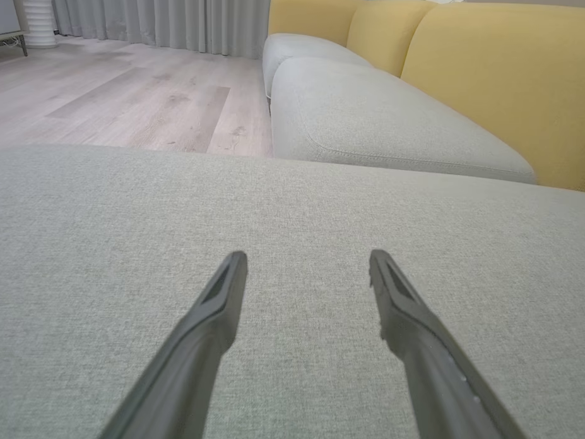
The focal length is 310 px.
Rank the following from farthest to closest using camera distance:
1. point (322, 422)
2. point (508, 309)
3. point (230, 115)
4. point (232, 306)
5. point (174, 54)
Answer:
point (174, 54)
point (230, 115)
point (508, 309)
point (322, 422)
point (232, 306)

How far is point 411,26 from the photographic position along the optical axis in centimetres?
146.3

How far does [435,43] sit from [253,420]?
57.90 inches

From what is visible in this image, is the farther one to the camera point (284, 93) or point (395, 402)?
point (284, 93)

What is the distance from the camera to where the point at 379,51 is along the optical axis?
1750mm

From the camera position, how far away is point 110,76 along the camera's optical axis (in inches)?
81.29

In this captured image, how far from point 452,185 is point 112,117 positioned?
1.557 m

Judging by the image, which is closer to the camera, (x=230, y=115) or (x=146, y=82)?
(x=230, y=115)

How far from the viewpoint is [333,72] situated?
3.608 feet

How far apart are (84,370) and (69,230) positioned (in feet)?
0.415

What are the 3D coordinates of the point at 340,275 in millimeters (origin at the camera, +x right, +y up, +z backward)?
(36, -42, -226)

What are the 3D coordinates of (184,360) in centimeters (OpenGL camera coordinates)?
(-2.3, -3.0, -6.6)

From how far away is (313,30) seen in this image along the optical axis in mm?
2478

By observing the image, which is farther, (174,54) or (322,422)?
(174,54)

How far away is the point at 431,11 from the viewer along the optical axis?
1320 mm

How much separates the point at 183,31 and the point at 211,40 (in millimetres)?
275

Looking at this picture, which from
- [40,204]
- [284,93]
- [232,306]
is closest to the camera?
[232,306]

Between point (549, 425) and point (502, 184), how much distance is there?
38.7 centimetres

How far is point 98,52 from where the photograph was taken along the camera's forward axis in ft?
8.704

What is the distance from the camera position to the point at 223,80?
7.734 ft

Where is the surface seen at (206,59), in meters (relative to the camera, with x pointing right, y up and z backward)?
(-0.806, 1.504, -2.984)

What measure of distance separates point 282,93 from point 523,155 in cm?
74.1

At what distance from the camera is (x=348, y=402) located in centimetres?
15.6
